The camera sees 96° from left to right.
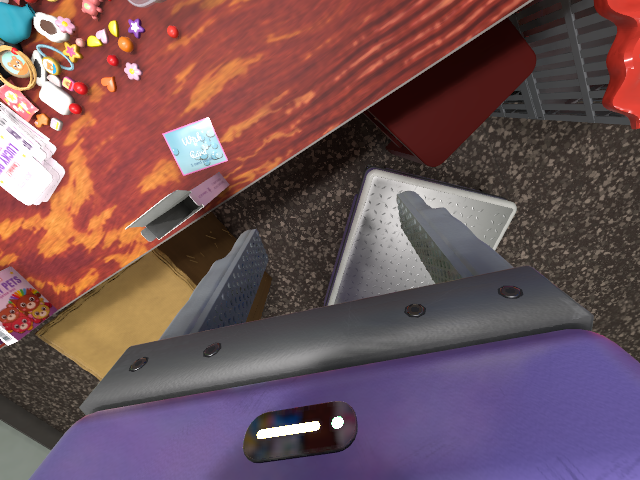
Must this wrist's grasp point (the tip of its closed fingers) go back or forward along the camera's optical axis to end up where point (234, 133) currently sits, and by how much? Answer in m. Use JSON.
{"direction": "forward", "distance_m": 0.157}

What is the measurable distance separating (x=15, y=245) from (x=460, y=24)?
0.622 m

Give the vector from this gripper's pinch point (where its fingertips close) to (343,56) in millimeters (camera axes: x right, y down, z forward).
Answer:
(19, -188, 124)

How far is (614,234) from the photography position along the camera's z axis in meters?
1.195

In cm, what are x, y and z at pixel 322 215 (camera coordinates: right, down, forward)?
(1.0, -9.8, 116.8)

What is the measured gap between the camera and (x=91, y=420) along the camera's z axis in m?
0.062

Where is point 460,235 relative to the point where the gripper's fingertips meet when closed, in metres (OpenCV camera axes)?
(0.048, 0.006, -0.074)

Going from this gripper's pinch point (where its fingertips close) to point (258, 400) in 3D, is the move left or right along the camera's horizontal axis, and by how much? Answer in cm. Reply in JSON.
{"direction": "left", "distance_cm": 1.7}

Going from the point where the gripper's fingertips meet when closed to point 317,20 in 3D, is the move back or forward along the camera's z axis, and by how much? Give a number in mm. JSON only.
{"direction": "forward", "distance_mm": 111}

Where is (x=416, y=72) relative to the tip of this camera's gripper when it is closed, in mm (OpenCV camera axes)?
(99, -174, 129)

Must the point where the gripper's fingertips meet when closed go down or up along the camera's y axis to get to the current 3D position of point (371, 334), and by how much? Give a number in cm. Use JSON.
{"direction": "down", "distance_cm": 2.8}

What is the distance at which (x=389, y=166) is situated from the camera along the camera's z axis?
1.085 meters

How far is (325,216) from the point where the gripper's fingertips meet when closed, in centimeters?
98.9

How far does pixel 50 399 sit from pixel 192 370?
233.5 centimetres

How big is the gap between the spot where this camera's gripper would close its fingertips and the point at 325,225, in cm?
100.3

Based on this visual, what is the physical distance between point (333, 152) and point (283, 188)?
0.233 m

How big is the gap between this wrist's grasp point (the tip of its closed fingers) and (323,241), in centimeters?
103.1

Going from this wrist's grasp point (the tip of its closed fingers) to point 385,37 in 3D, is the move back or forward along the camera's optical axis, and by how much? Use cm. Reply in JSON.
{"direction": "forward", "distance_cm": 11.6}

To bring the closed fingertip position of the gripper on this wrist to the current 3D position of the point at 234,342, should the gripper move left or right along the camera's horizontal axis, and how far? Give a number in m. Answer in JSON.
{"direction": "left", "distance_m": 0.027}

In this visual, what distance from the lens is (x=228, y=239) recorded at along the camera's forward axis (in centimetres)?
116.0
